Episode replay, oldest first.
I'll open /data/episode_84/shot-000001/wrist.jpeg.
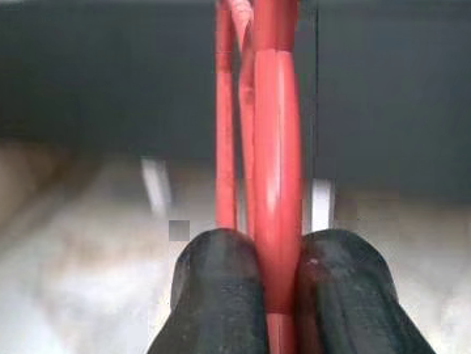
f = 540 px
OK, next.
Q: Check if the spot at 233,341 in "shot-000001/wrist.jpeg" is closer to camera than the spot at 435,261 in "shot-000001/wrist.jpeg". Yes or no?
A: yes
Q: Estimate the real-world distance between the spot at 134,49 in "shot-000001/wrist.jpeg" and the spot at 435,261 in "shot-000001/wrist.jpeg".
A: 0.670 metres
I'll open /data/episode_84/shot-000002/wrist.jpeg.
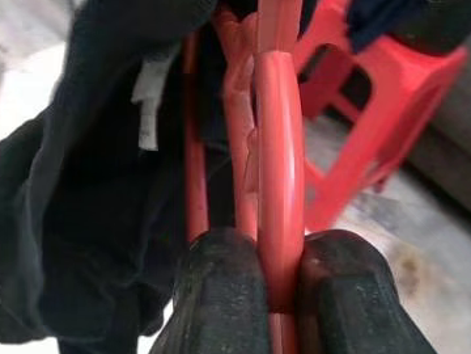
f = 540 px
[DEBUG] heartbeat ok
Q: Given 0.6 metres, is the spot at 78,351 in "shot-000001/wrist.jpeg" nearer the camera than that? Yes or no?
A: no
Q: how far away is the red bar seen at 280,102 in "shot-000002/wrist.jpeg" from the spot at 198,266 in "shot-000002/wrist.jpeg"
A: 0.035 metres
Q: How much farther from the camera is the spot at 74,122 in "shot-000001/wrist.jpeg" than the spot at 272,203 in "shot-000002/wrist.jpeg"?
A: 0.931 metres
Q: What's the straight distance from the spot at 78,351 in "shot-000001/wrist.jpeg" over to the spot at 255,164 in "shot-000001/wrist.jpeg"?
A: 0.942 metres
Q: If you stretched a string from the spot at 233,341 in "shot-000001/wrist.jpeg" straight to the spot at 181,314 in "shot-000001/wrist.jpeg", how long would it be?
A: 0.010 metres
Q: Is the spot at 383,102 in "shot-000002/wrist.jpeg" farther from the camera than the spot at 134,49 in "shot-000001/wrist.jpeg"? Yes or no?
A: yes
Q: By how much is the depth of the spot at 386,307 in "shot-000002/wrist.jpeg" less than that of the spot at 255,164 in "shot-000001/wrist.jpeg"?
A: 0.028 metres
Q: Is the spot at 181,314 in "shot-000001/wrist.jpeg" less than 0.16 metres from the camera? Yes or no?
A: yes
